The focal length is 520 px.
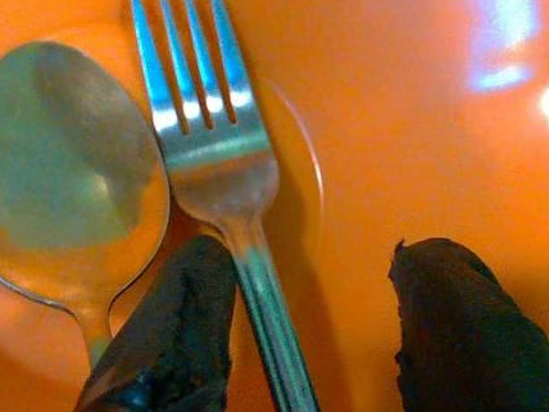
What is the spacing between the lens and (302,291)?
11.4 cm

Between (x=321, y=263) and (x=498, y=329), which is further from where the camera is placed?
(x=321, y=263)

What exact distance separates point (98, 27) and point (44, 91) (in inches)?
0.86

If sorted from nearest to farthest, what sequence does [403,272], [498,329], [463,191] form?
[498,329] → [403,272] → [463,191]

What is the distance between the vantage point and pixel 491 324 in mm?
69

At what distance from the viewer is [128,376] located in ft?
0.204

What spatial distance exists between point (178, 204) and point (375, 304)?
0.159ft

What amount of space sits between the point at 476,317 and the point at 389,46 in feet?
0.237

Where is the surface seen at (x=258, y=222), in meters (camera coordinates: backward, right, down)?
(-0.116, -0.004, 0.004)

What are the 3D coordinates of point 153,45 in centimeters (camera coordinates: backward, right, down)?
(-11.9, -2.7, -3.6)

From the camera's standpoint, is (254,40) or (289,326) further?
(254,40)

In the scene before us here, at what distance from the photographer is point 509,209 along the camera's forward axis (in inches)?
4.38

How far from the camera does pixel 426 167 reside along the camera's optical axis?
11.8 centimetres

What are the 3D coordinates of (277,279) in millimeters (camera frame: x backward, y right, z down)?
(-112, 1, 16)

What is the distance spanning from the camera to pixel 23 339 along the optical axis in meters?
0.110

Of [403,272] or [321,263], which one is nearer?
[403,272]

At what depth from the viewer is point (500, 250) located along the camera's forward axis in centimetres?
11.0

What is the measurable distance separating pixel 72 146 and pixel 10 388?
0.167ft

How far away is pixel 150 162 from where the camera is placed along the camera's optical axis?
0.369 feet

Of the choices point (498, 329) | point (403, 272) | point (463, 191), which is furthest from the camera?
point (463, 191)

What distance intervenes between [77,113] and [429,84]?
78 mm

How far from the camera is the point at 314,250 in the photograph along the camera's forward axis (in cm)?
11.9
